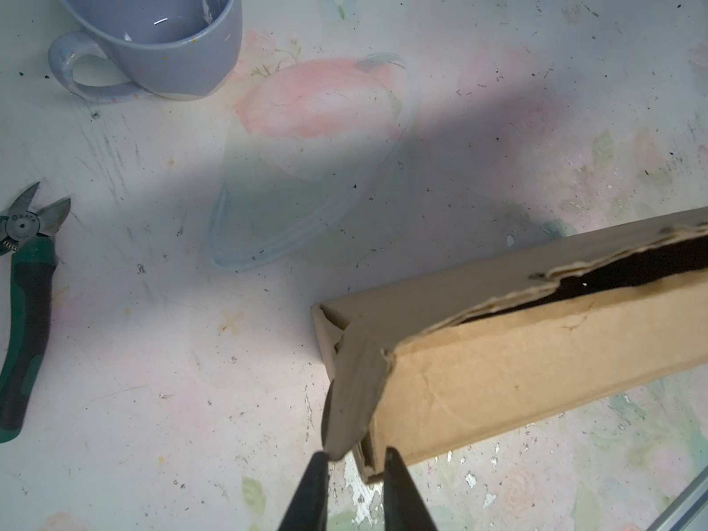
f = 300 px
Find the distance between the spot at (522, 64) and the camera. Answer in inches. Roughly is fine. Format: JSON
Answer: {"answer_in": 14}
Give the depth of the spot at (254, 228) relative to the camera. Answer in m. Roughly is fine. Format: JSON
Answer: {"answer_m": 0.28}
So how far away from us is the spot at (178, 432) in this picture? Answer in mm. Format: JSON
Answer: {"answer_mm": 235}
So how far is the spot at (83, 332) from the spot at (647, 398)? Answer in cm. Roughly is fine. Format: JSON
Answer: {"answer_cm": 55}
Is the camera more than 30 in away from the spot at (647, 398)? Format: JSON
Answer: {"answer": false}
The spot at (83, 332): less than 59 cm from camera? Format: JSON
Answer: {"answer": true}
